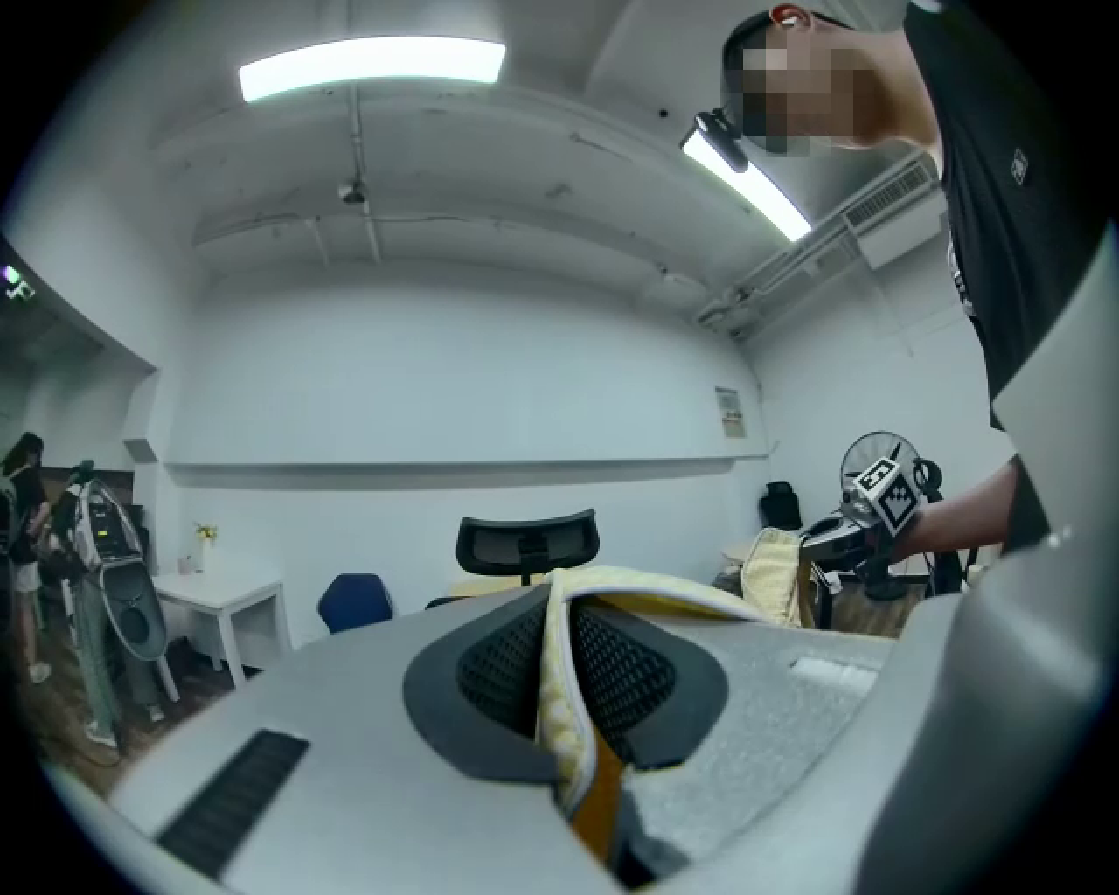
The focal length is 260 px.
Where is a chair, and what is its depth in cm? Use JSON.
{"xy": [523, 546], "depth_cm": 54.3}
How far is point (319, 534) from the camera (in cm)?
129.3
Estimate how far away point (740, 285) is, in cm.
194.6
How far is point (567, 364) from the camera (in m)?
1.94
